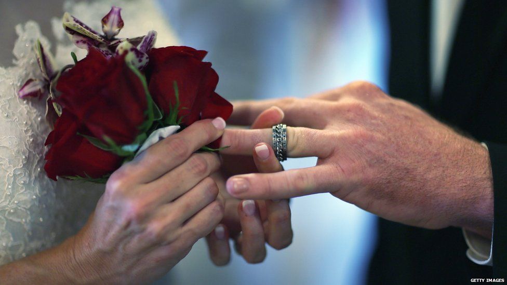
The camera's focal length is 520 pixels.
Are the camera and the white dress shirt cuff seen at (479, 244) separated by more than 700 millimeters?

Nope.

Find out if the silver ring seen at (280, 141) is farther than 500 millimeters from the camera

Nope.

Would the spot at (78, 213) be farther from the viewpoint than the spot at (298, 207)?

Nope.

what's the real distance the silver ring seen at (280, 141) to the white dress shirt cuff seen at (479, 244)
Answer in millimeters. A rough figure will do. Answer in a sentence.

The actual distance between the silver ring seen at (280, 141) and the white dress shirt cuff seen at (479, 244) is close to 154 millimeters.

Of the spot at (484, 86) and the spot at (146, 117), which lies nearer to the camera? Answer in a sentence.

Between the spot at (484, 86) and the spot at (146, 117), the lens is nearest to the spot at (146, 117).

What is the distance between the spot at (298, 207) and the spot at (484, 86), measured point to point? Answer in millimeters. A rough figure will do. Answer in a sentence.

Taking depth into account, the spot at (298, 207) and the spot at (484, 86) are 181 millimeters apart.

